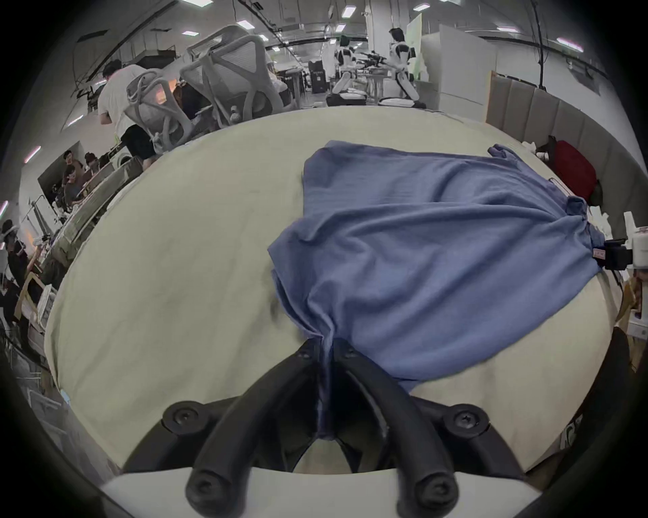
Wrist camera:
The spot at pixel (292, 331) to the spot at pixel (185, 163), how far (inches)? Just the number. 25
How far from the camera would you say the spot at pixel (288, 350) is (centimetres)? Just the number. 11
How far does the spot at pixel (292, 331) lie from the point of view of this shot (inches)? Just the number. 5
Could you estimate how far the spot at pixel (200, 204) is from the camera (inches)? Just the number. 10
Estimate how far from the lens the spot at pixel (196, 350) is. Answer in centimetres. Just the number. 11
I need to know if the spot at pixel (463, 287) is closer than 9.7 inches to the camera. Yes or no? Yes.
